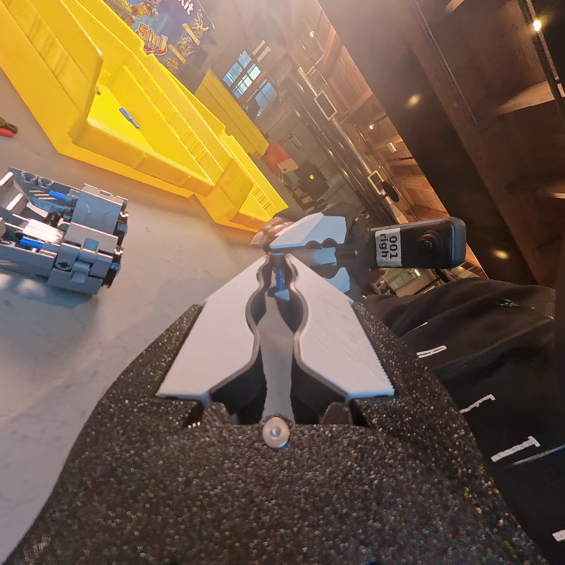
[request] Estimate how far from the lens point <229, 195> is. In inches, please. A rough figure will do. Tell me briefly.
[reply] Around 16 inches.
[request] How far away does point <12, 56> sit from the point where this was shot? In inches, please. A rough figure will do. Answer in a sentence.
[reply] The camera is 9 inches from point <12, 56>.
[request] depth check: point <271, 404> vs point <471, 170>, which is farther
Answer in a sentence.
[reply] Point <471, 170> is further away.
[request] Okay, point <390, 456> versus point <553, 557>: which one's closer to the camera? Answer in a sentence.
[reply] Point <390, 456> is closest.
